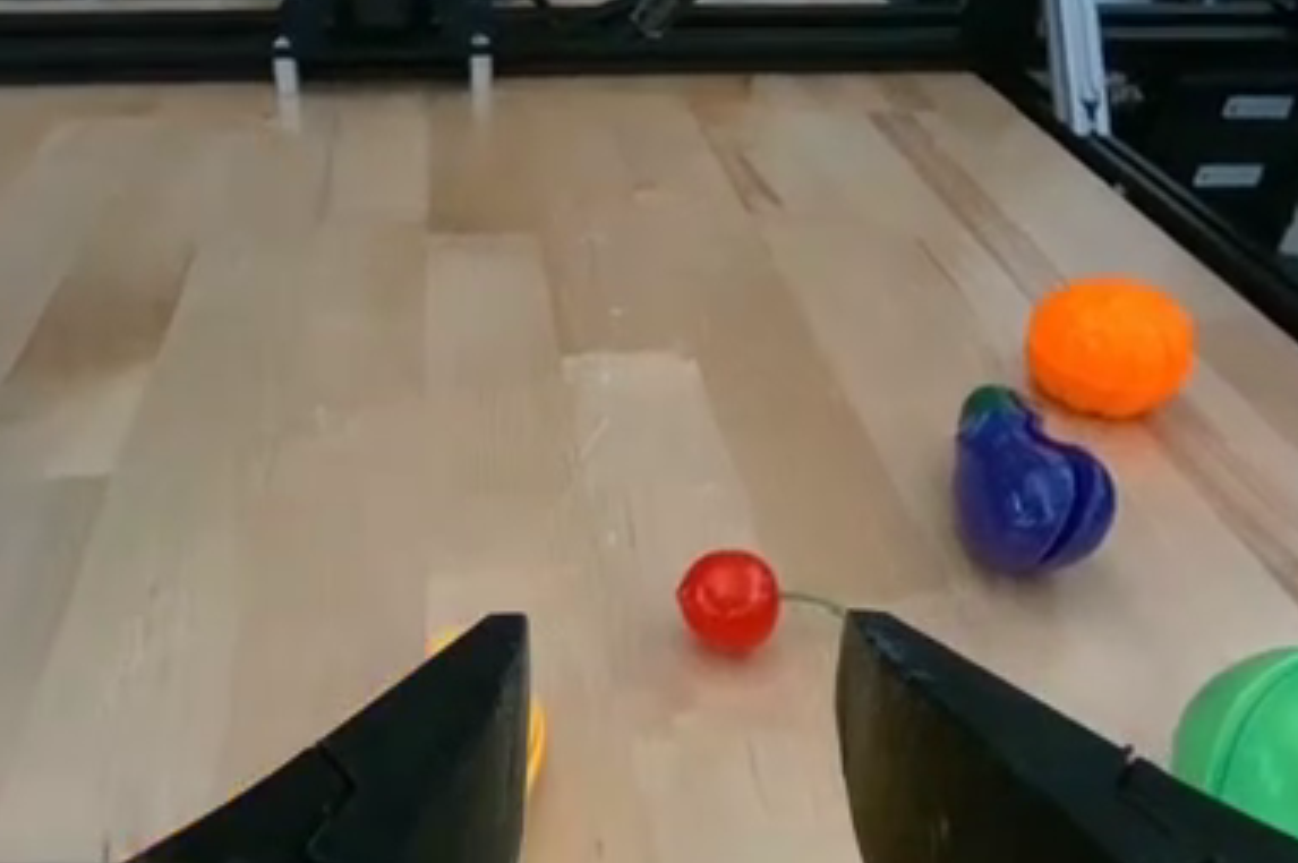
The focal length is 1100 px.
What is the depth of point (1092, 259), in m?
0.46
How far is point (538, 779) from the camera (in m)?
0.24
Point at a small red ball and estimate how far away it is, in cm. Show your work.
Pixel: (728, 586)
Edge pixels: (708, 553), (755, 648)
Size in pixels = sqrt((755 - 708)^2 + (648 - 553)^2) = 106 px
Actual size ≈ 2.5 cm
Depth = focal length * actual size / size in pixels = 1100 * 2.5 / 106 = 25.9 cm
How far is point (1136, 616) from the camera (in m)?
0.29
